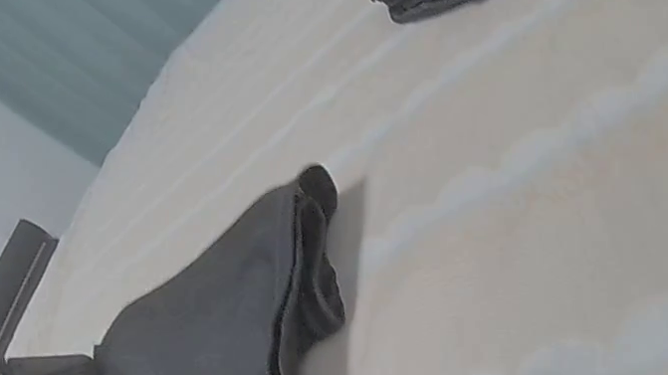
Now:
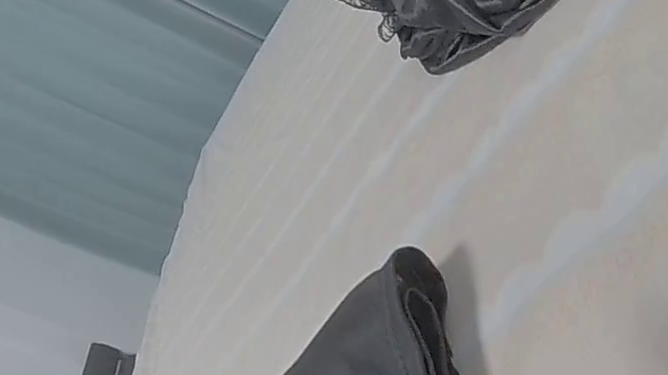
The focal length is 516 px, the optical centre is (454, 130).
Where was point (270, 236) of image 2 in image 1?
[211, 144]
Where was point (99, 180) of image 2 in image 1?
[63, 60]
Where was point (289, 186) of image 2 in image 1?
[240, 101]
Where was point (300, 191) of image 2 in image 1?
[249, 107]
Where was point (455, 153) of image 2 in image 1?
[391, 97]
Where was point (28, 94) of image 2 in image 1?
out of view
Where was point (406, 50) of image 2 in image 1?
out of view
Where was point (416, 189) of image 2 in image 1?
[349, 123]
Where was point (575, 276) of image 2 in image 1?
[458, 223]
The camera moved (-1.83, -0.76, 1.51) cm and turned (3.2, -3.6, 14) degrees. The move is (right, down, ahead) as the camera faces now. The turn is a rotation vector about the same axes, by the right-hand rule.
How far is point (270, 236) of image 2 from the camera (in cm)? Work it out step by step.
Same point in image 1: (211, 144)
Lens distortion: too large to triangulate
Depth by eye ≈ 49.3 cm
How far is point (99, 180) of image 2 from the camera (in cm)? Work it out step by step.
Same point in image 1: (63, 60)
Lens distortion: too large to triangulate
Depth by eye ≈ 201.8 cm
